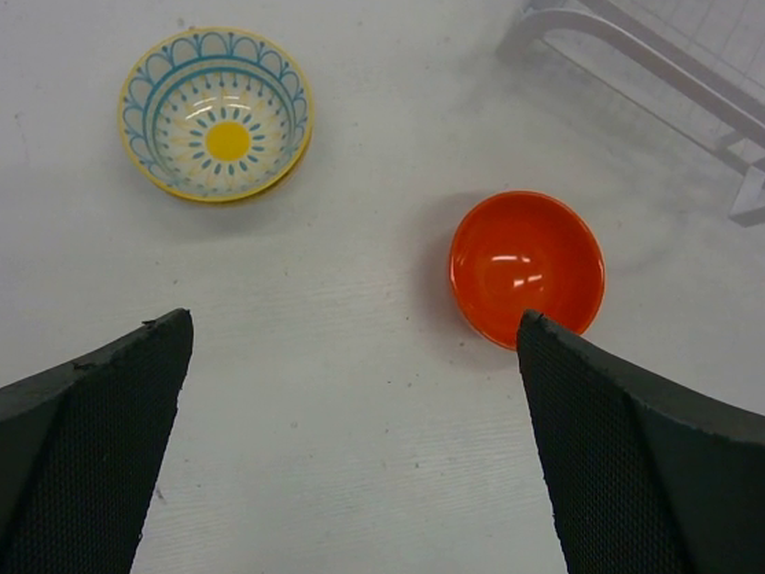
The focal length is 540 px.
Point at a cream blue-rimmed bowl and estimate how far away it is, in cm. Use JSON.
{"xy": [214, 102], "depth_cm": 38.7}
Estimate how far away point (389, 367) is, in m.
0.390
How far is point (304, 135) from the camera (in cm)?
34.4
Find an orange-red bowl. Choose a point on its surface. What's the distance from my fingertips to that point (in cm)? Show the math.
Where the fingertips would meet: pixel (348, 346), depth ≈ 14.8 cm
Orange-red bowl: pixel (523, 253), depth ≈ 39.8 cm
Forward = object depth − fingertip depth = 39.8 − 14.8 = 25.0 cm
Right of the fingertips ≈ 11.6 cm
Down from the fingertips ≈ -2.8 cm
Total distance = √(forward² + right² + down²) = √(25.0² + 11.6² + (-2.8)²) = 27.7 cm
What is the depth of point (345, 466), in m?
0.372
